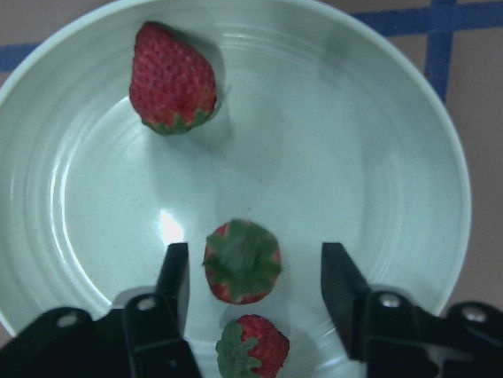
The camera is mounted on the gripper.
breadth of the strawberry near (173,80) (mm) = 29
